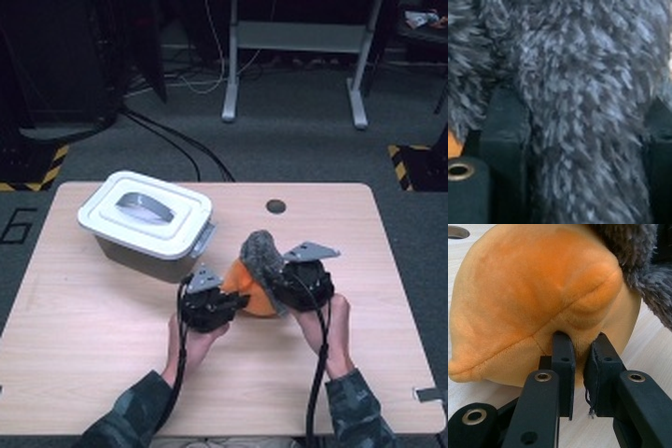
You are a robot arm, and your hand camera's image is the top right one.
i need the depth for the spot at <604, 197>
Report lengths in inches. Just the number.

2.9

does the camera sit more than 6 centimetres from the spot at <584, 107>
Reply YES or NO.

YES.

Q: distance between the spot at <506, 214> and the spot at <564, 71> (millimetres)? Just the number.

30

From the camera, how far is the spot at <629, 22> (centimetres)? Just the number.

7.8

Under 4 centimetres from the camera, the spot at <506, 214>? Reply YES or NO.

NO.

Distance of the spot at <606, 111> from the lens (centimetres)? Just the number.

7.5

